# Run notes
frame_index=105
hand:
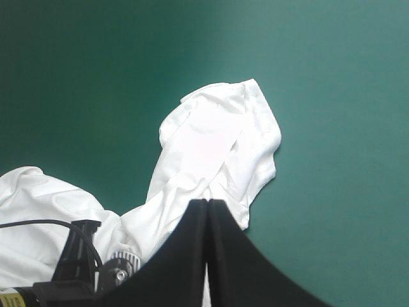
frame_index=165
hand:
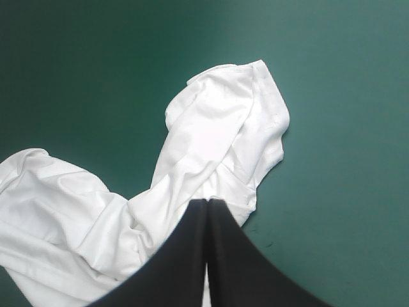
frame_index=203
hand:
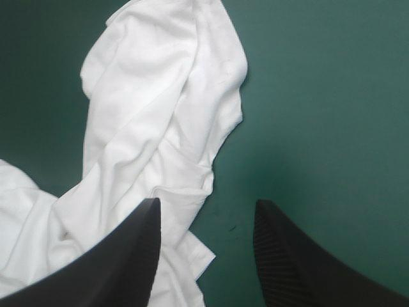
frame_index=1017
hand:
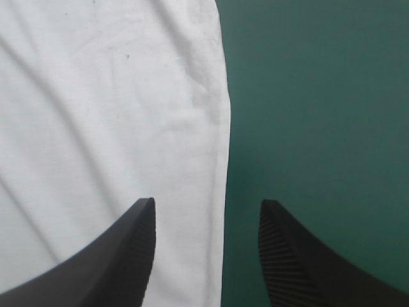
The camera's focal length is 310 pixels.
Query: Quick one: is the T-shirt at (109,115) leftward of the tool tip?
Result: Yes.
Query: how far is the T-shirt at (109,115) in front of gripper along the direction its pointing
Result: The T-shirt at (109,115) lies ahead of the gripper tips, along the gripper axis, by 5.7 inches.
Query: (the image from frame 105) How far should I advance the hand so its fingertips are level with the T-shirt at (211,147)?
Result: Along where the gripper points, the separation between its tips and the T-shirt at (211,147) is 11.8 inches.
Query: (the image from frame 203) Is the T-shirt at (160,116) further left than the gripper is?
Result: Yes.
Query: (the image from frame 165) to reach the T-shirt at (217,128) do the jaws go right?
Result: Yes.
